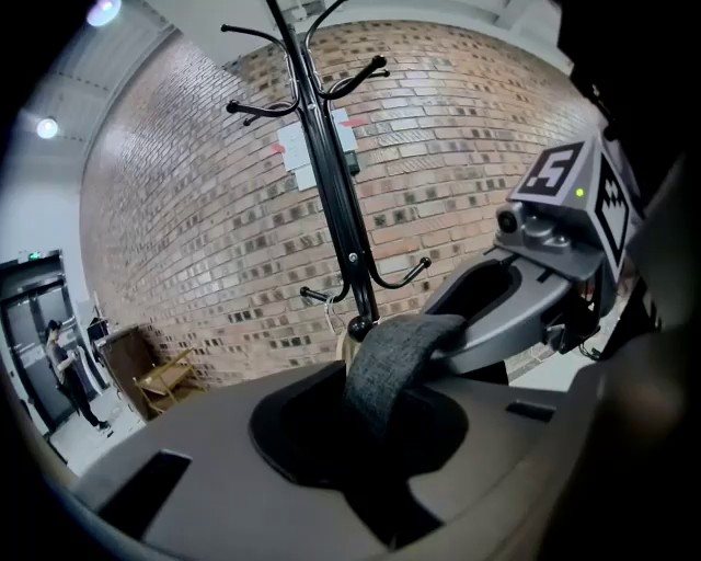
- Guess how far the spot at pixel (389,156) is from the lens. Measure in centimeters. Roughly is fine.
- Around 53 cm.
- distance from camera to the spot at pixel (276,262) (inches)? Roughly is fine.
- Around 25 in.
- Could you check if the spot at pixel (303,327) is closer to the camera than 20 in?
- No.
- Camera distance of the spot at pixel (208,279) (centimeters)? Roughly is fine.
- Around 68 cm.
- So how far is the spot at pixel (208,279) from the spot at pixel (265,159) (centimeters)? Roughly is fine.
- Around 63 cm.
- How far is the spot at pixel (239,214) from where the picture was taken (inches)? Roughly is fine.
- Around 24 in.
